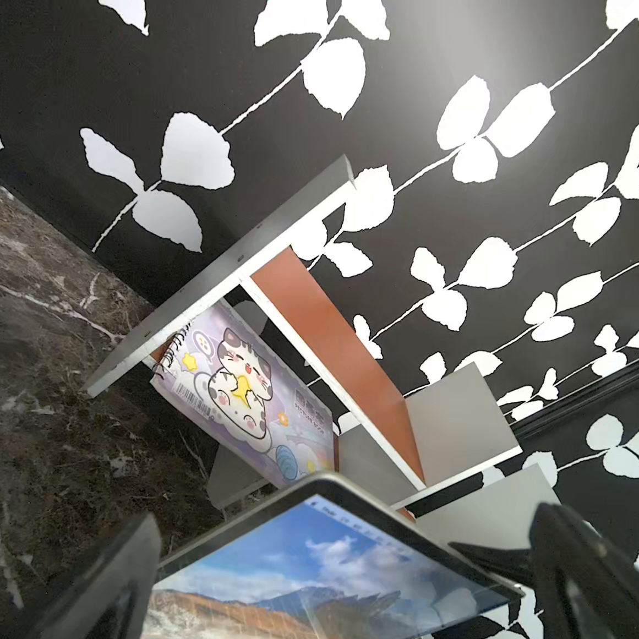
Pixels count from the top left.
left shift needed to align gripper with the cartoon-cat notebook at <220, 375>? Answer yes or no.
Yes
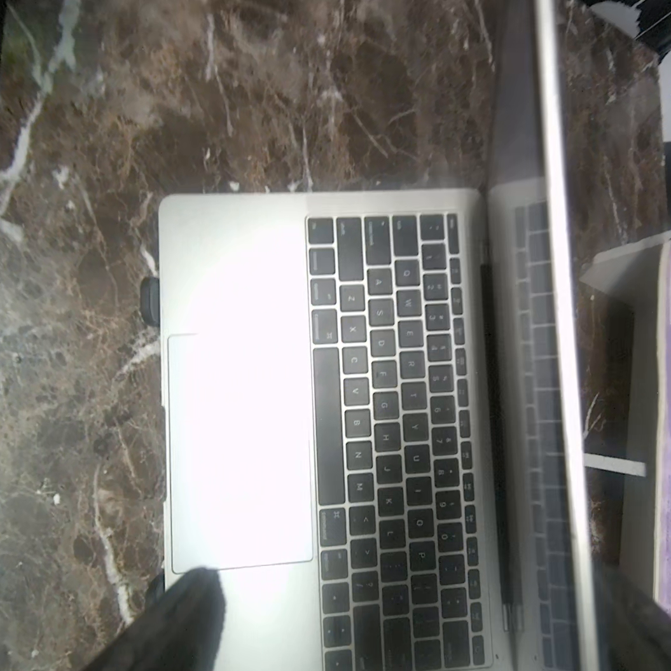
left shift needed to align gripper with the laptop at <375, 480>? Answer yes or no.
Yes
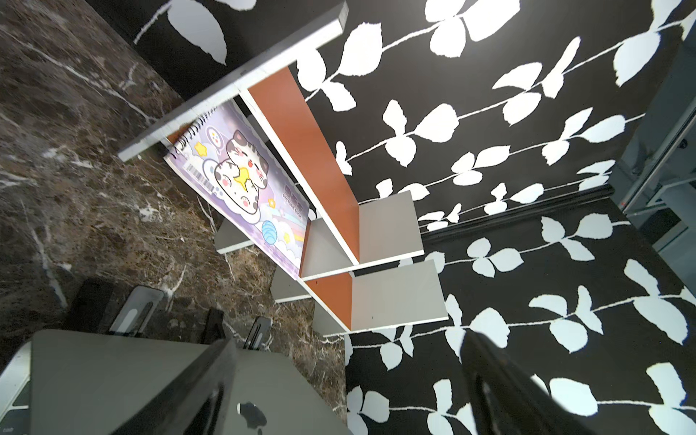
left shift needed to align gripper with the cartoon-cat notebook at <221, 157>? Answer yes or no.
Yes
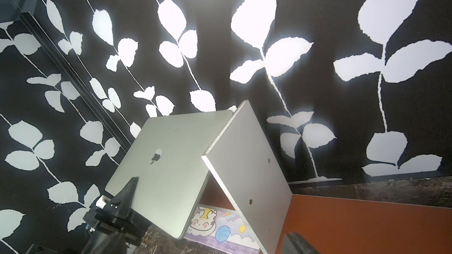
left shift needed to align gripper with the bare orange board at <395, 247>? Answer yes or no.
No
